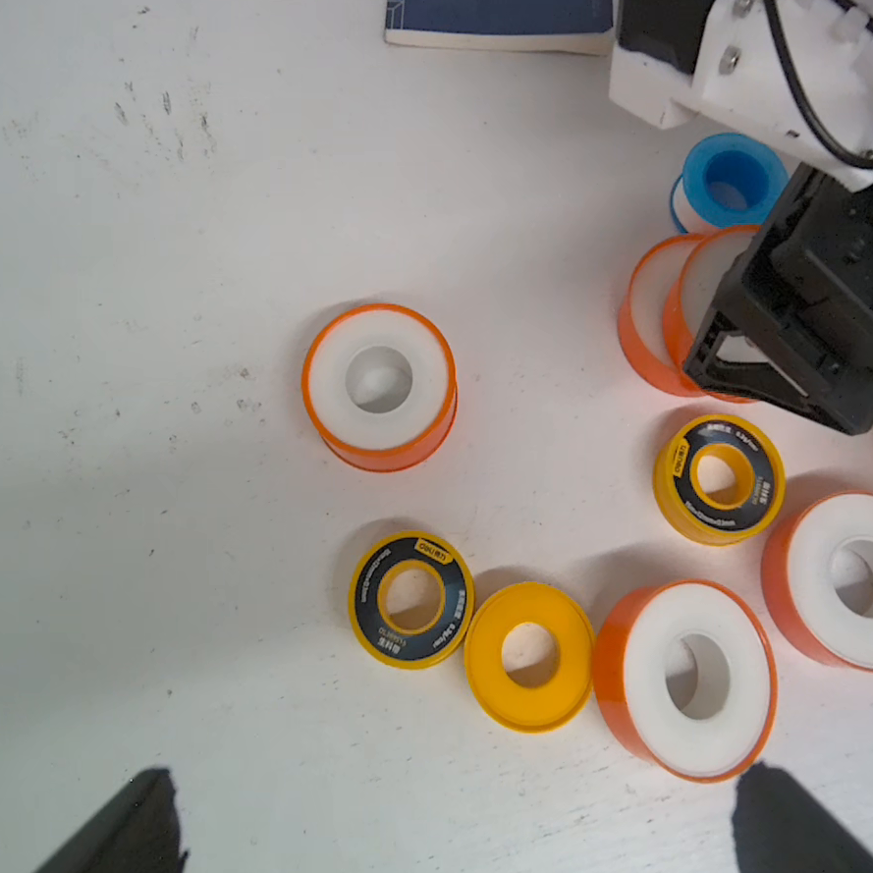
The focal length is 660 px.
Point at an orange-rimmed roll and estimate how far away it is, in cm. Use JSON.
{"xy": [382, 369], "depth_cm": 32.4}
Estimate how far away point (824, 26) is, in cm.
19.3
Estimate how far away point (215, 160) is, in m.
0.357
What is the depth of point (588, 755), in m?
0.283
